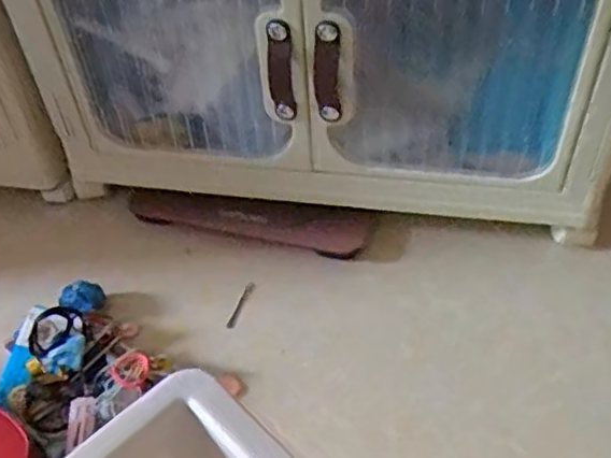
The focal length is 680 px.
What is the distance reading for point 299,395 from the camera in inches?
23.05

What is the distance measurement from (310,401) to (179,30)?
1.106 ft

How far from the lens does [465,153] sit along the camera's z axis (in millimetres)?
611

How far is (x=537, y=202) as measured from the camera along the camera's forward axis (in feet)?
2.052

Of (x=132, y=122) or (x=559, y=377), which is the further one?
(x=132, y=122)

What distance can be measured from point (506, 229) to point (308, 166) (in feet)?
0.690

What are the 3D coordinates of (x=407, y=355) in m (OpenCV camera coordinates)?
(0.090, 0.113, 0.611)

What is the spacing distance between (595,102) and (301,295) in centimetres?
30.5

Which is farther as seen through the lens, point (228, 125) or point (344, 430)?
point (228, 125)

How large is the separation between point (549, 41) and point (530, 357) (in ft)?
0.876

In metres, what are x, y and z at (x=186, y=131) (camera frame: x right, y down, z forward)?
(-0.115, -0.094, 0.659)

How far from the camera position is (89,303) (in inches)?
25.24

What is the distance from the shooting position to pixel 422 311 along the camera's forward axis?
2.102ft

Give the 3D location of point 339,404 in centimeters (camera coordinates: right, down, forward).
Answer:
(2.9, 14.9, 57.9)

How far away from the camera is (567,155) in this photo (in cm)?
58.0

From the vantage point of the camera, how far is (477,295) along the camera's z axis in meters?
0.646

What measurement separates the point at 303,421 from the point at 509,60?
0.333 m

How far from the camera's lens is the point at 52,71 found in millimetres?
663

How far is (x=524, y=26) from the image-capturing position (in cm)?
51.1

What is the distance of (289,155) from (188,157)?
0.115 m
